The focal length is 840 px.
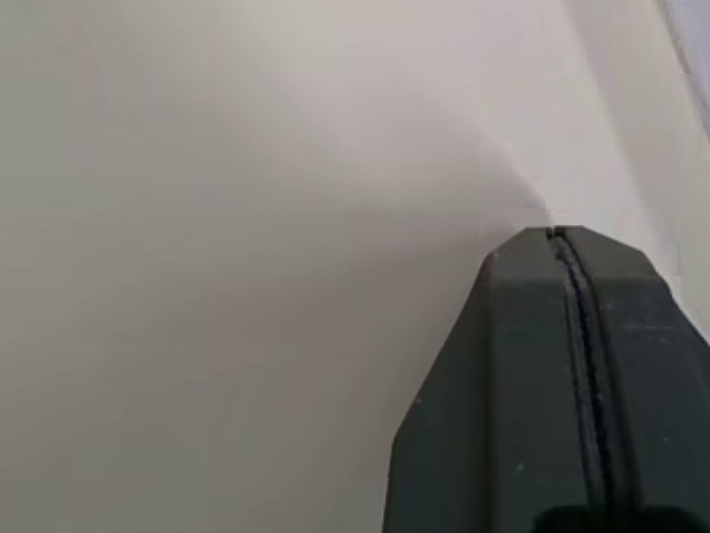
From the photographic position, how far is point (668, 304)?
7.3cm

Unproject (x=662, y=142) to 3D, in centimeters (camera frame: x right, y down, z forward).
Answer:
(4.3, -1.7, 11.1)

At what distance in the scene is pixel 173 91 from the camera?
82mm

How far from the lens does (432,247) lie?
9.5 cm

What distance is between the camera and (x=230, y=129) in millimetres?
84

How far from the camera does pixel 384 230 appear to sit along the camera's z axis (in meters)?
0.092

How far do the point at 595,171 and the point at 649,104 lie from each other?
15 millimetres

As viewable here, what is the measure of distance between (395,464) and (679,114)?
2.86 inches

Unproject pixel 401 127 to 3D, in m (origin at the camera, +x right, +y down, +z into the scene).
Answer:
(0.005, -0.016, 0.093)

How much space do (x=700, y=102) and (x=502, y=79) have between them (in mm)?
34

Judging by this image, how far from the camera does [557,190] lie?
0.104m

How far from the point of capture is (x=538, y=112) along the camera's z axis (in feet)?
0.340

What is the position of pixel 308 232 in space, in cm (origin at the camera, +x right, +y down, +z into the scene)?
(-0.5, -0.4, 8.7)

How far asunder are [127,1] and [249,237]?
0.083 ft

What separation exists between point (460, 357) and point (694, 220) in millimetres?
55

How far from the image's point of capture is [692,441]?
0.202ft

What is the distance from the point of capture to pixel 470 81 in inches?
3.88

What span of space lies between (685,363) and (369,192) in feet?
0.126
